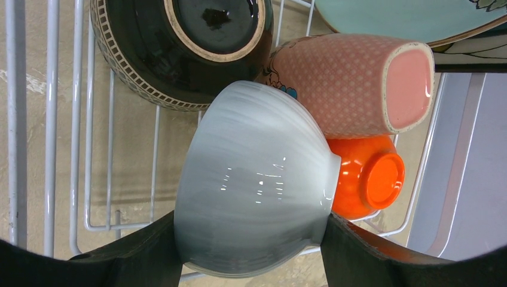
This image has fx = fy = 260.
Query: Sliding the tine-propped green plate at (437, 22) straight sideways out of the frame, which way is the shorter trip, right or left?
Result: right
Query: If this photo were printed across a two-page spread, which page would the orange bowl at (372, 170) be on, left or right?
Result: right
